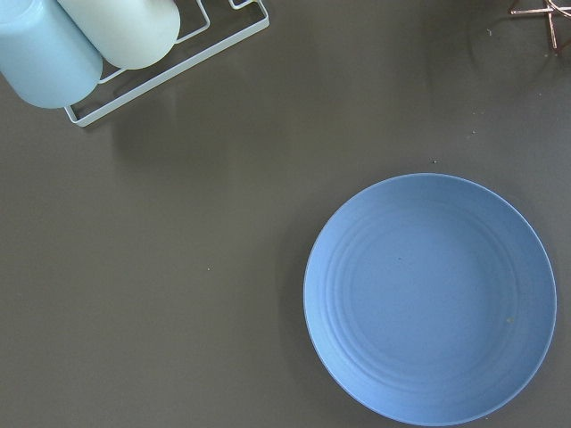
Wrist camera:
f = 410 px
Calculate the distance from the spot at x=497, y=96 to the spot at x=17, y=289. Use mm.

529 mm or so.

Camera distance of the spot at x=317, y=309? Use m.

It's roughly 0.391 m from the lens.

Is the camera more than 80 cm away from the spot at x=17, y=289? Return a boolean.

false

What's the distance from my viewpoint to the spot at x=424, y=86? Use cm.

It's 42.2 cm away.

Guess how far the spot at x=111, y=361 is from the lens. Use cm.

That's 41.5 cm.

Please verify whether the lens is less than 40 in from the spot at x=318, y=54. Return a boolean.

true

